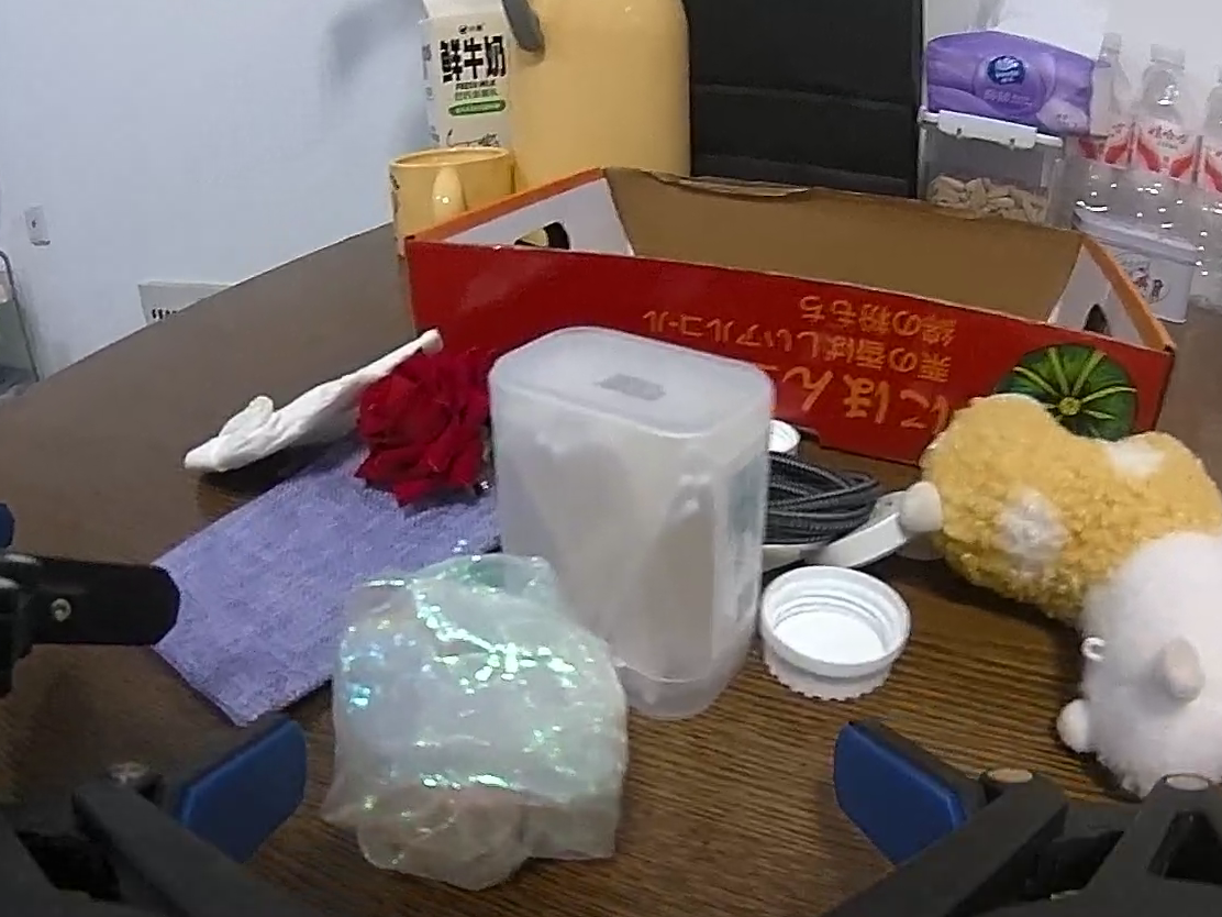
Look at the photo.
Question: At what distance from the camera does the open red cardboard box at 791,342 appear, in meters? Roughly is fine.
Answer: It's about 0.30 meters away.

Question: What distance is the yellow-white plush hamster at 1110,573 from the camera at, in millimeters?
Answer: 186 millimeters.

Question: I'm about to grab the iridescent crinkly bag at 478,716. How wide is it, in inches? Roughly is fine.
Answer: Around 2 inches across.

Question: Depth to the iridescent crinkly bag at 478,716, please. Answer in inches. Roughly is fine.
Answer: Roughly 5 inches from the viewpoint.

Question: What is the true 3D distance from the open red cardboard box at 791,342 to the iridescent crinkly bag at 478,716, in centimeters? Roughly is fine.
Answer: Looks like 21 centimeters.

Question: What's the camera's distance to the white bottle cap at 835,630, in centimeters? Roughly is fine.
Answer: Roughly 21 centimeters from the viewpoint.

